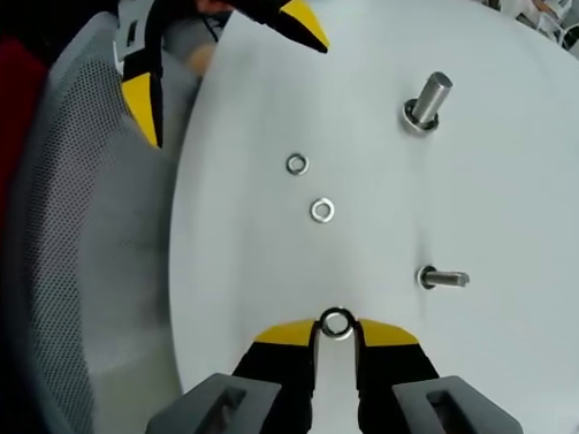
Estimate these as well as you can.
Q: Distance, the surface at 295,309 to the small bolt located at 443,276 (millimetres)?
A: Roughly 113 mm in a straight line.
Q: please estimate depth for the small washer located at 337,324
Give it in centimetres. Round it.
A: I'd estimate 13 cm.
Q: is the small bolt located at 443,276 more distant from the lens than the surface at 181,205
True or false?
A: false
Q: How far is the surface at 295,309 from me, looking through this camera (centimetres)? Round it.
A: That's 18 cm.
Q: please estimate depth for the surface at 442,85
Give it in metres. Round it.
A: That's 0.13 m.
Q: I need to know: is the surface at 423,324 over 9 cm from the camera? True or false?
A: true
